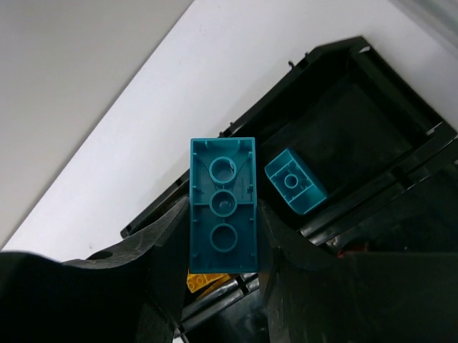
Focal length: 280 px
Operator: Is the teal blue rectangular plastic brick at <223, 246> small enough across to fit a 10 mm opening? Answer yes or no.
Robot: no
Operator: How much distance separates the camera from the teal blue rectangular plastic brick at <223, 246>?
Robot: 13 cm
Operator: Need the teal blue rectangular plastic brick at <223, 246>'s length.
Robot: 6 cm
